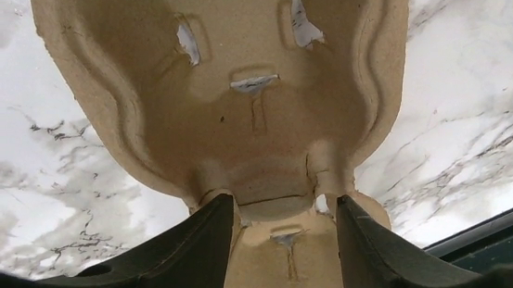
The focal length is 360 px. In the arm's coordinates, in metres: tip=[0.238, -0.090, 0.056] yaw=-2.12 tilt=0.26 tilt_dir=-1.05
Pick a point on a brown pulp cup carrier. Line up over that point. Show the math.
Brown pulp cup carrier: pixel (170, 28)
Spot straight below the gripper: (283, 201)
Error right in the picture ≈ -0.037 m
Error up in the picture ≈ 0.063 m
Picture right, in the arm's axes = (cos(yaw), sin(yaw)) = (cos(-2.12), sin(-2.12)) = (-0.522, -0.853)
Picture up, in the arm's axes = (-sin(yaw), cos(yaw)) = (0.853, -0.522)
Move = error right · picture right + error up · picture up = -0.037 · (-0.522, -0.853) + 0.063 · (0.853, -0.522) = (0.073, -0.001) m
New position = tip + move = (0.238, -0.090) + (0.073, -0.001) = (0.311, -0.091) m
Length of the move = √(0.073² + (-0.001)²) = 0.073 m
Lined up already (within 0.02 m)? 0.073 ≥ 0.02, so no
